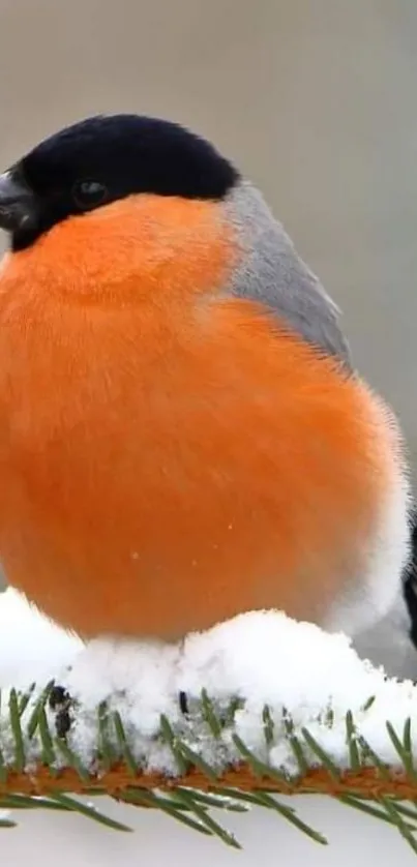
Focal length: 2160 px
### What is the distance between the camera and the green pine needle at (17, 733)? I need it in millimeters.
I'd say 436 millimeters.

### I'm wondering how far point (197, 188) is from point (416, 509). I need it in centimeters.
My estimate is 10.2 centimeters.

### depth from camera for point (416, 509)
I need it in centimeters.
Its depth is about 56.6 centimeters.

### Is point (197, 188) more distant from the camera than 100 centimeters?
No

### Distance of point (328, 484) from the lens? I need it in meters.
The camera is 0.497 meters from point (328, 484).

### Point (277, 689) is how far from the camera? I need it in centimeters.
Looks like 44.5 centimeters.

